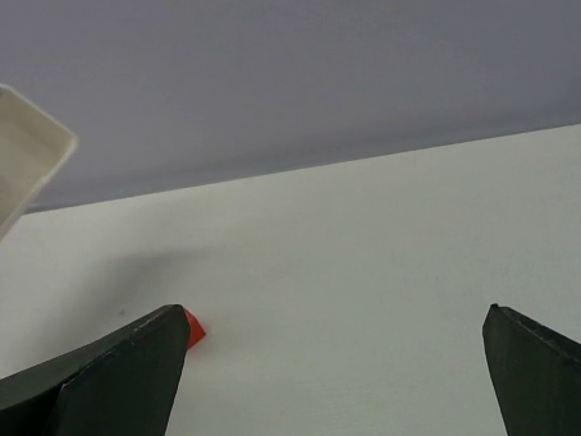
which farther the surface at column 442, row 174 or the surface at column 85, row 104 ... The surface at column 85, row 104
which farther the surface at column 113, row 192 or the surface at column 186, row 105 ... The surface at column 113, row 192
the surface at column 488, row 90 observed depth ... 68.3 cm
depth to the surface at column 369, row 26 ... 64.9 cm
the surface at column 63, row 299 range from camera ... 69.0 cm
